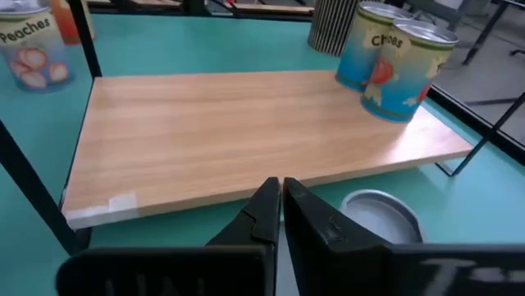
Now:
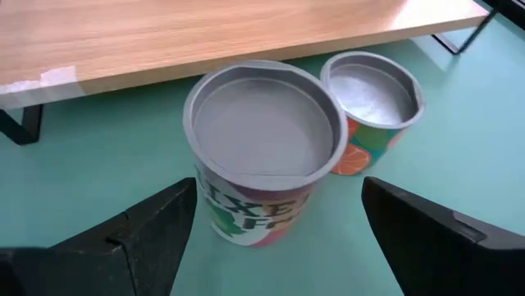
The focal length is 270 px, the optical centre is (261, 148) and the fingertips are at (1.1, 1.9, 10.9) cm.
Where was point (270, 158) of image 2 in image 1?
out of view
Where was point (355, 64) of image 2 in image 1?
[367, 199]
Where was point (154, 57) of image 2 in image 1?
[200, 186]
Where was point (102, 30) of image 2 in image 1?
[156, 159]
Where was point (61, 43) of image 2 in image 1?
[125, 170]
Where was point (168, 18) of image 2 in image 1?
[211, 149]
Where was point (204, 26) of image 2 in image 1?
[239, 157]
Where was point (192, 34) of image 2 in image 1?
[230, 164]
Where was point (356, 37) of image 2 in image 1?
[365, 169]
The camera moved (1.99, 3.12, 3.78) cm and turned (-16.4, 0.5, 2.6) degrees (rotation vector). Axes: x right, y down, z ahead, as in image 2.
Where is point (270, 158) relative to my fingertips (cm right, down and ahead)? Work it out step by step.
Match in image 1: out of view, so can't triangulate
Depth ≈ 11.0 cm
Right of the camera = (x − centre x) × depth / focal length = (270 − 261) × 11.0 / 270 = 0.4 cm
Down from the camera = (y − centre y) × depth / focal length = (158 − 148) × 11.0 / 270 = 0.4 cm
Offset = (right, down, depth) − fingertips = (0.4, 0.4, 11.0) − (1.1, 1.9, 10.9) = (-0.7, -1.5, 0.1) cm
Between the fingers? maybe
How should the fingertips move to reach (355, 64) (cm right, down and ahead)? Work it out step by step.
Match in image 1: (367, 199)
Lens distortion: small
With the camera's turn undone = (367, 199) rotated by (16.4, -0.5, -2.6) degrees = (364, 116)
Disparity in y = 116 − 64 = 52 px
Pixels from centre = 116 − 148 = -32 px
Depth = (focal length × move down − pixels from centre × move ahead) / disparity = (270 × 3.12 − (-32) × 3.78) / 52 = (842.4 − (-120.96)) / 52 = 963.36 / 52 = 18.5 cm
Right of the camera = (x − centre x) × depth / focal length = (355 − 261) × 18.5 / 270 = 6.4 cm
Down from the camera = (y − centre y) × depth / focal length = (64 − 148) × 18.5 / 270 = -5.8 cm
Offset = (right, down, depth) − fingertips = (6.4, -5.8, 18.5) − (1.1, 1.9, 10.9) = (5.3, -7.7, 7.6) cm
Between the fingers? no
